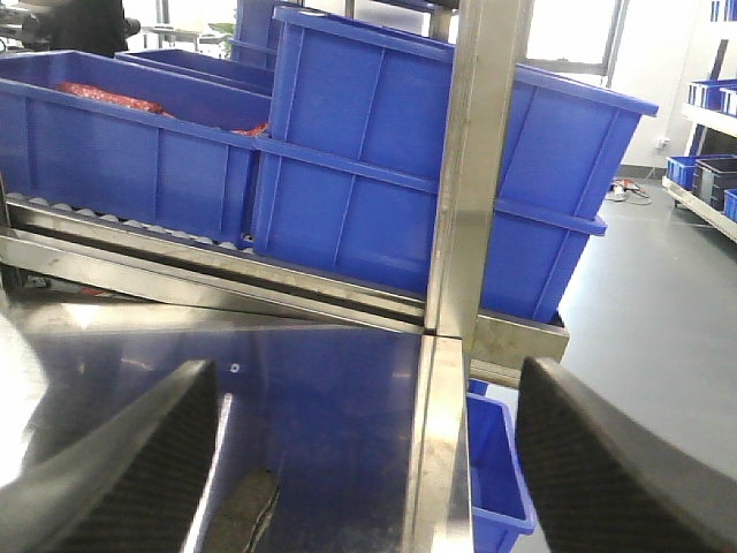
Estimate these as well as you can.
Along the camera's viewing axis, the spot at pixel (632, 356) is 239.1 cm out.
The actual distance between the spot at pixel (192, 150) and the spot at pixel (411, 289) is close to 36.8 cm.
The picture puts the spot at pixel (411, 289) at a depth of 81.0 cm.
A straight line from the spot at pixel (521, 494) to the spot at pixel (209, 520) would be 79.6 cm long.
From the lens, the spot at pixel (192, 150) is about 80.4 cm away.
distance from the spot at pixel (232, 148) to the spot at pixel (255, 512) is roughly 51.2 cm
Comparing how far the spot at pixel (209, 520) and the spot at pixel (521, 494) are from the camera, the nearer is the spot at pixel (209, 520).
Of the pair the spot at pixel (255, 512) and the spot at pixel (232, 148), the one farther out is the spot at pixel (232, 148).
